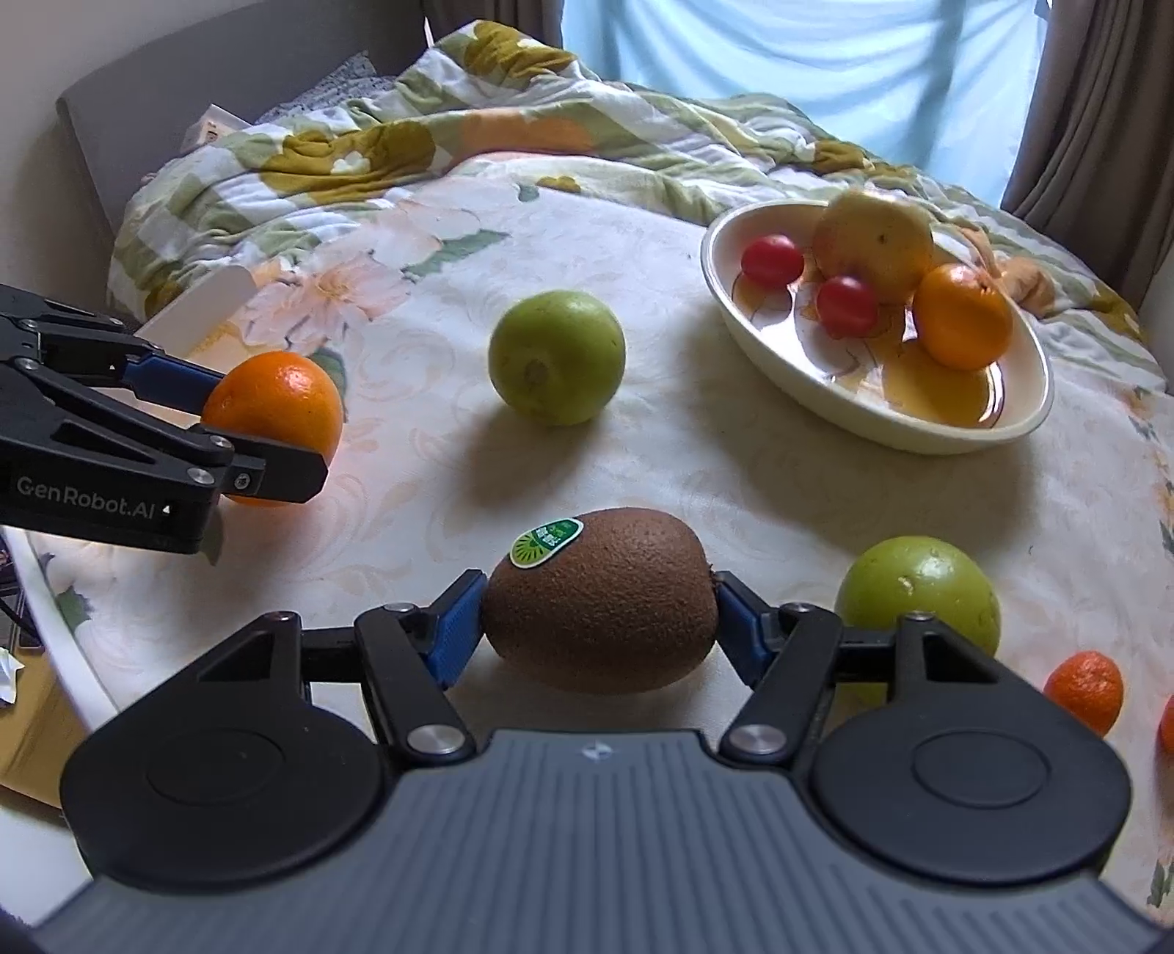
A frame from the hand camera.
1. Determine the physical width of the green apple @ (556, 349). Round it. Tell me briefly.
Maybe 2 inches.
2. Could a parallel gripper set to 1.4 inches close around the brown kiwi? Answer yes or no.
no
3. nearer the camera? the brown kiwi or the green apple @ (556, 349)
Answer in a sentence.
It looks like the brown kiwi is nearer.
